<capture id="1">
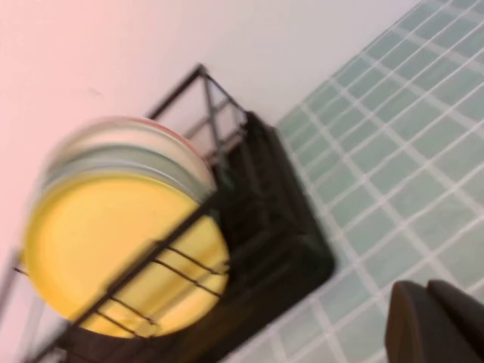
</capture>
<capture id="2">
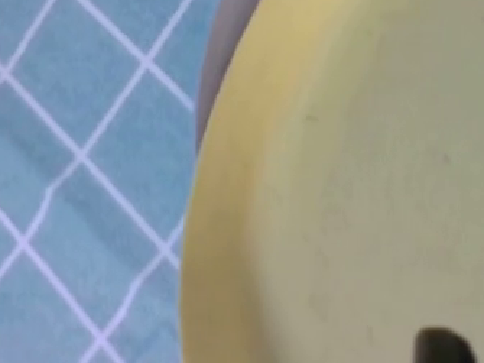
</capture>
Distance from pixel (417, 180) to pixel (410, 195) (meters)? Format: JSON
{"value_m": 0.005}
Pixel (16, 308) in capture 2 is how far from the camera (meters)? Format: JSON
{"value_m": 0.322}
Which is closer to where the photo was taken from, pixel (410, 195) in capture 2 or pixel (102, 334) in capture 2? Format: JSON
{"value": "pixel (410, 195) in capture 2"}
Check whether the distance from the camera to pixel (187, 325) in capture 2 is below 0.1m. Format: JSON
{"value": false}
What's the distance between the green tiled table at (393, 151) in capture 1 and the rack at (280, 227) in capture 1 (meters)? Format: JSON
{"value_m": 0.125}
